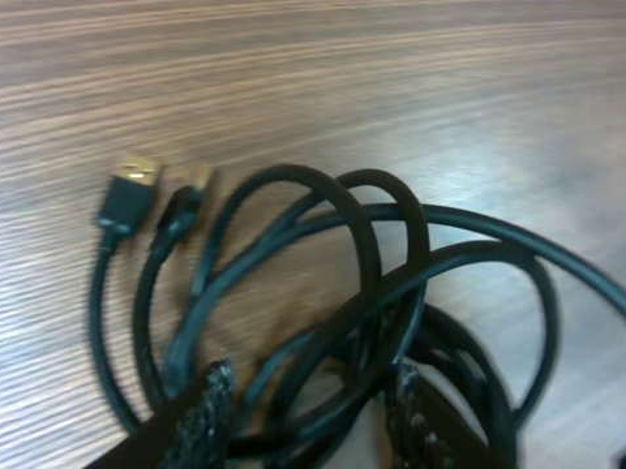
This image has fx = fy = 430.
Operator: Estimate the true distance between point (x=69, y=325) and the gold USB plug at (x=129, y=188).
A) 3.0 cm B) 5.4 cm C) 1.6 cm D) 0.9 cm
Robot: B
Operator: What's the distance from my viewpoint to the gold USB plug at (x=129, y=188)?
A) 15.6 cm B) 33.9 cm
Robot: A
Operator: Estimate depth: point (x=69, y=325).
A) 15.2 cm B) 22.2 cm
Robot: A
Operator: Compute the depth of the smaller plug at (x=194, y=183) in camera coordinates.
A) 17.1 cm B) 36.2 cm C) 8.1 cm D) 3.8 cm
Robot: A
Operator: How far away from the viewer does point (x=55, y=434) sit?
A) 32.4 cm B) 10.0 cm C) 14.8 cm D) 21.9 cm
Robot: C
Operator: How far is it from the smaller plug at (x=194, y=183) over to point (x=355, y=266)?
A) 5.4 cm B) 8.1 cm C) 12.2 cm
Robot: B
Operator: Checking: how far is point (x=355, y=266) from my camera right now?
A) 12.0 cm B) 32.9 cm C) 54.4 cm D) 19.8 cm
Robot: D
